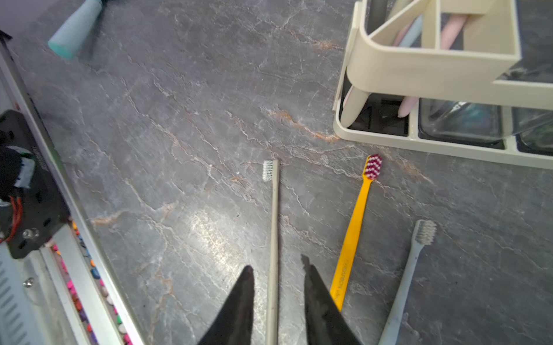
i need the depth for the point at <171, 186>
A rough figure will do.
Answer:
23cm
For the point at <99, 35> and the point at <374, 157>, how much farther from the camera is the first? A rough figure will do.
Answer:
12cm
Does the point at <475, 37> sit beyond the 6cm mark from the camera? Answer yes or no.
Answer:
yes
